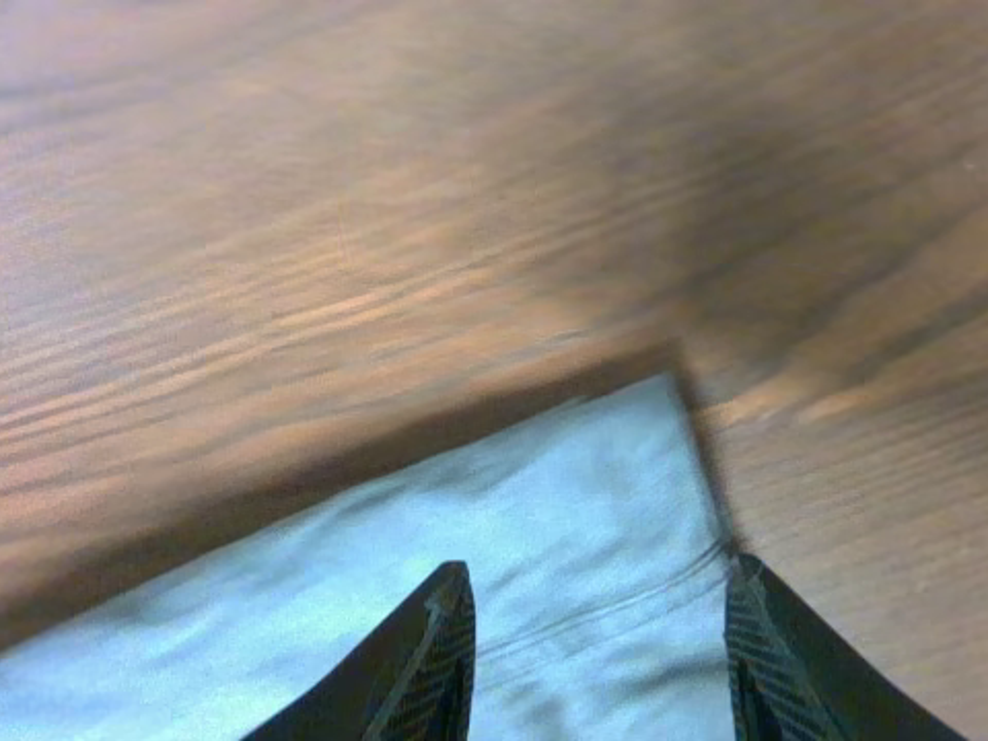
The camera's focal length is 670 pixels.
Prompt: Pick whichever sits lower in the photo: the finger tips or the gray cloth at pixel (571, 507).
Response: the finger tips

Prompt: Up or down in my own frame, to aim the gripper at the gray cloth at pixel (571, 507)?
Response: down

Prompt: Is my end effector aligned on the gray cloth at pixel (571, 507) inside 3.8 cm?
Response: no

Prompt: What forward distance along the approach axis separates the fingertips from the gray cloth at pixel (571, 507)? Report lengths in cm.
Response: 10.2

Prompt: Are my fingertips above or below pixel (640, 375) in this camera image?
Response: below

